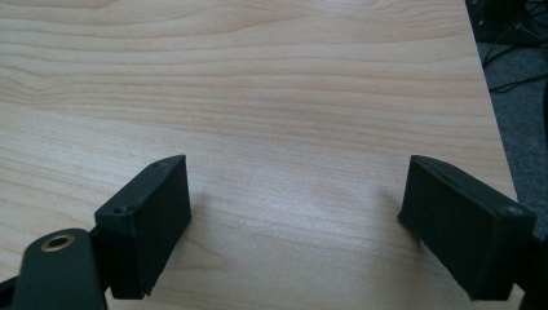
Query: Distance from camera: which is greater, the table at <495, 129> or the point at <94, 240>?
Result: The table at <495, 129> is further away.
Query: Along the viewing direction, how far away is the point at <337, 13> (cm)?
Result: 15.9 centimetres or so.
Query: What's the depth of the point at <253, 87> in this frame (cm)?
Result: That's 13.3 centimetres.
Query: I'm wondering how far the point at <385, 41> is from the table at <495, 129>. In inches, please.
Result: Looks like 2.6 inches.
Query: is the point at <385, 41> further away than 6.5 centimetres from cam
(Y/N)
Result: Y.
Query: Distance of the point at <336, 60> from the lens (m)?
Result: 0.141 metres.
